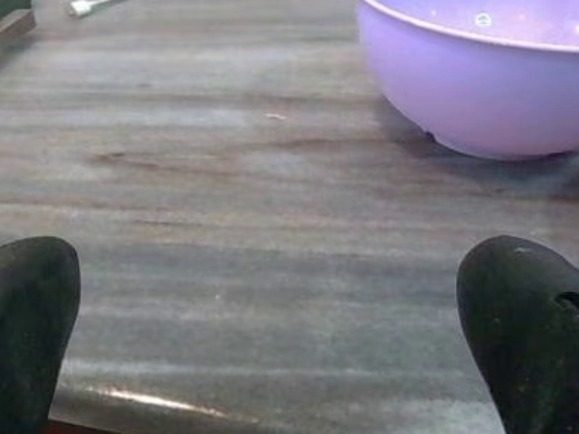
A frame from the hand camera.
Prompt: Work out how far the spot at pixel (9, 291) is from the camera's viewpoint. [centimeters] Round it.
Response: Looks like 7 cm.

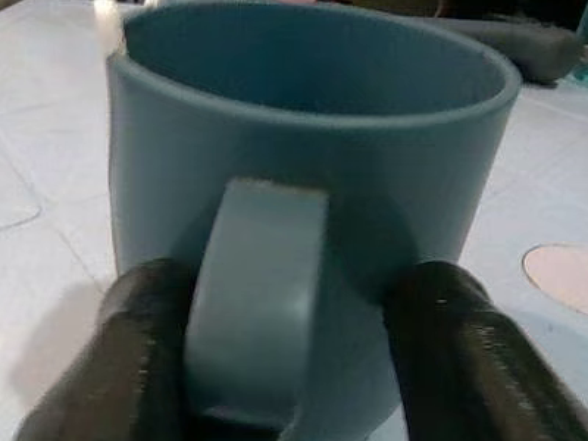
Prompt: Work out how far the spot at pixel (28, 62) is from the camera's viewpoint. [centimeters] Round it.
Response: Looks like 37 cm.

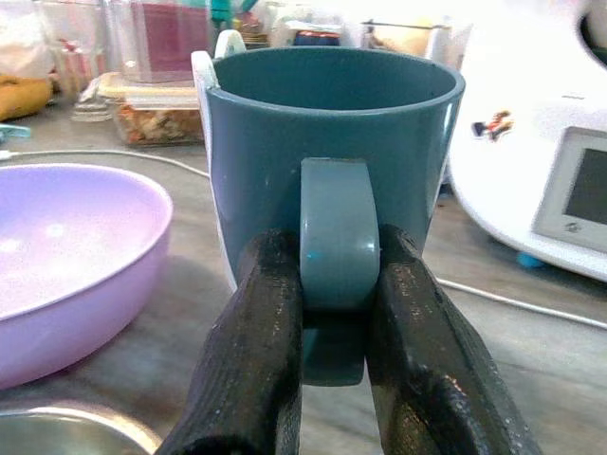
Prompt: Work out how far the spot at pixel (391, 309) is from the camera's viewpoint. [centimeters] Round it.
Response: Looks like 6 cm.

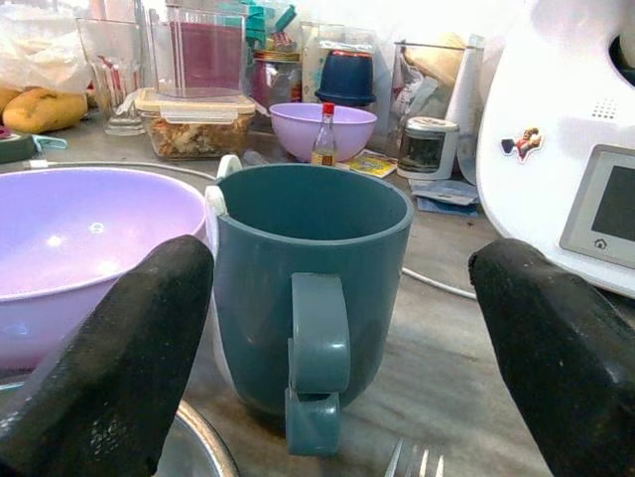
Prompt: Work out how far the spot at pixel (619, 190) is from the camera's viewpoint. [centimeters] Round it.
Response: Looks like 26 cm.

